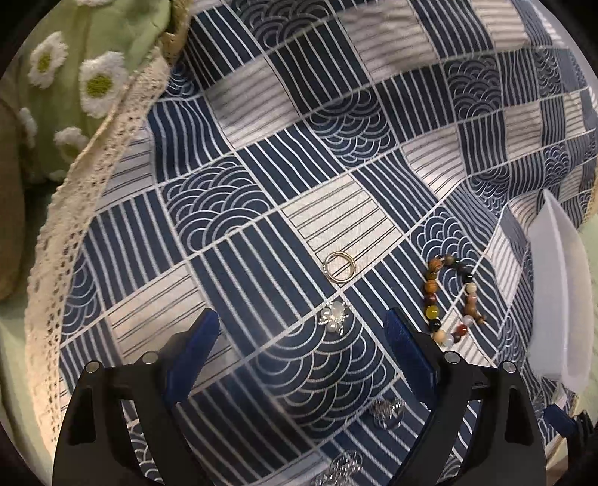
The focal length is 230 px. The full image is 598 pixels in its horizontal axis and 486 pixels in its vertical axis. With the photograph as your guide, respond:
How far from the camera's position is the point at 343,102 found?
0.18m

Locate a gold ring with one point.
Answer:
[339, 266]

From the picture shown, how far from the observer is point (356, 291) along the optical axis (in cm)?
15.1

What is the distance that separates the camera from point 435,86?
15.2 cm

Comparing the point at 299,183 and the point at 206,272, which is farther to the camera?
the point at 299,183

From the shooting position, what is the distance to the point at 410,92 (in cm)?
16.4

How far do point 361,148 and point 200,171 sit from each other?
151 mm

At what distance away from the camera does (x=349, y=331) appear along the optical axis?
139 mm

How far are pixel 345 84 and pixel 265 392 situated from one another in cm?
24.5

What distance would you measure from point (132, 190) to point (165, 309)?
9.7 cm

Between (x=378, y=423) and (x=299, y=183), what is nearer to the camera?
(x=378, y=423)

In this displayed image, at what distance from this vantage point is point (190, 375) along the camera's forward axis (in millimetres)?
74

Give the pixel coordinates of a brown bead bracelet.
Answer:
[449, 299]

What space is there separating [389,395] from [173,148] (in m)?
0.24

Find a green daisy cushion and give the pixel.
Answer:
(86, 75)

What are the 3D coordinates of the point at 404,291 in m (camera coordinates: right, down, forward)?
(0.078, 0.031, 0.156)

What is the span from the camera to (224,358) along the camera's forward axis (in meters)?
0.12

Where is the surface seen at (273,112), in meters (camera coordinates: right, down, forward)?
(-0.023, -0.128, 0.190)

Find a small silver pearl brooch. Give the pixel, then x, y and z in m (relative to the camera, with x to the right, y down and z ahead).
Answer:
(333, 318), at (0.023, 0.044, 0.141)

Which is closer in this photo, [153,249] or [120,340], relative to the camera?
[120,340]

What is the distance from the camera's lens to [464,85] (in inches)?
5.47
